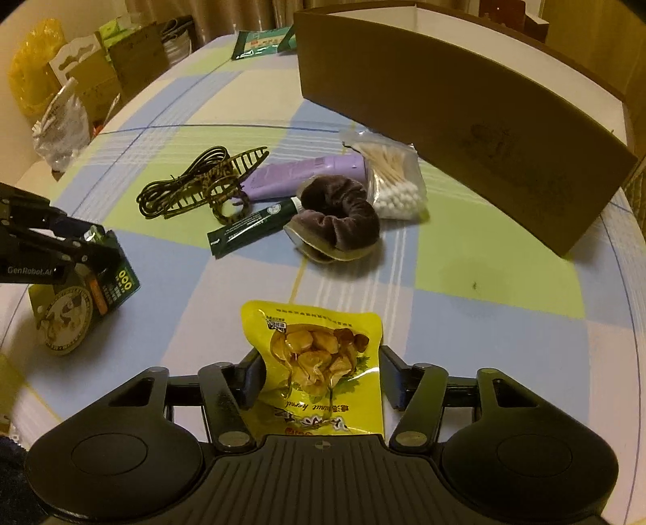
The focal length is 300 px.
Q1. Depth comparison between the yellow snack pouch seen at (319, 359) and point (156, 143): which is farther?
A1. point (156, 143)

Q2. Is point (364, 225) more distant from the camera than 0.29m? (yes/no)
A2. No

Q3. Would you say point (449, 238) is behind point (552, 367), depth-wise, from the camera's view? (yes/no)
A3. Yes

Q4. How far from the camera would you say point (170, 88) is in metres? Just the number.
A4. 0.396

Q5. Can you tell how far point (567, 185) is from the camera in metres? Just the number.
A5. 0.153

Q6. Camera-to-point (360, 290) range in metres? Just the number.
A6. 0.190

